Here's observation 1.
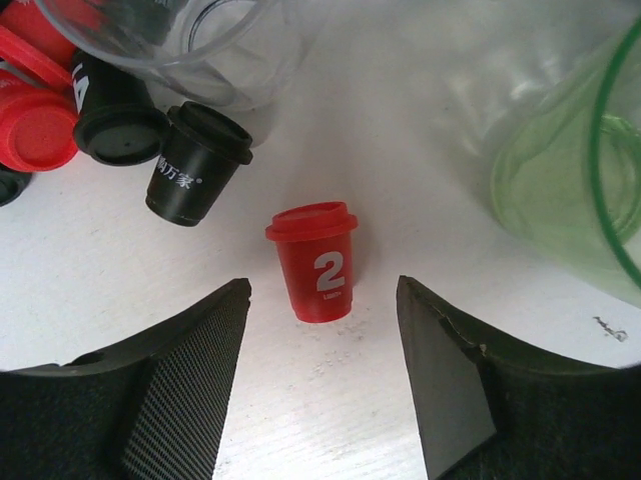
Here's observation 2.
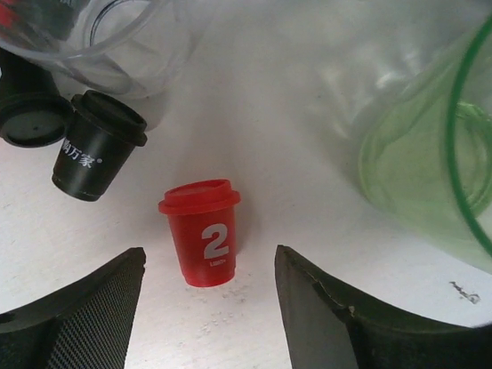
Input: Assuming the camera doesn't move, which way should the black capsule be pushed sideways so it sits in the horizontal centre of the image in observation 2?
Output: right
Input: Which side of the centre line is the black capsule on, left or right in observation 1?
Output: left
